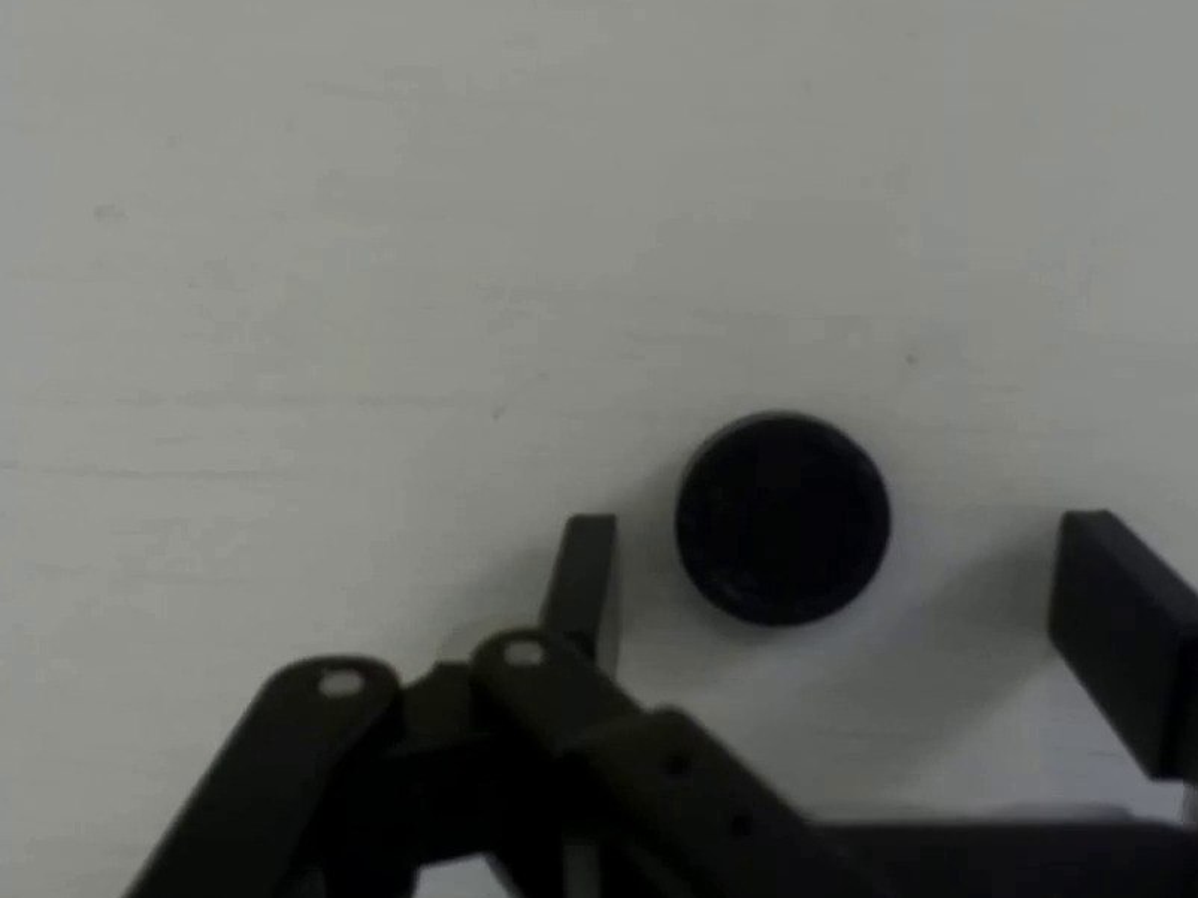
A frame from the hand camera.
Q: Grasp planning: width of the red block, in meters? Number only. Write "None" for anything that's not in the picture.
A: None
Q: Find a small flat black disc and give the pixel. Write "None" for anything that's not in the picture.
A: 783,517
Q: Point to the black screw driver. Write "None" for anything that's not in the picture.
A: None
